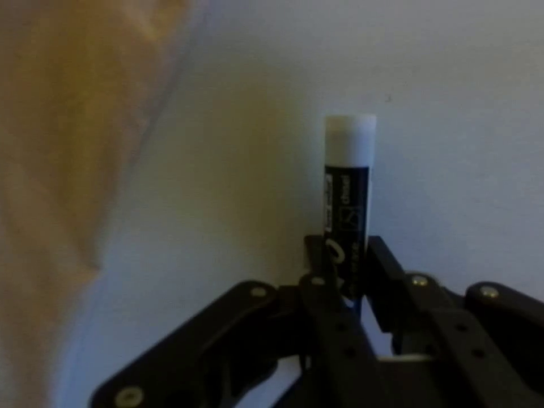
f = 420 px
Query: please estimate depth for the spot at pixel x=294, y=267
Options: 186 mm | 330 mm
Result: 186 mm
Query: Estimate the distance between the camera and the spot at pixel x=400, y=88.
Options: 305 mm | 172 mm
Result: 172 mm
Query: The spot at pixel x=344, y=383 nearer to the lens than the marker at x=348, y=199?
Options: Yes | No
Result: Yes
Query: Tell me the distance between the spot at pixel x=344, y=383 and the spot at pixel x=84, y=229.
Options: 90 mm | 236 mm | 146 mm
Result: 146 mm
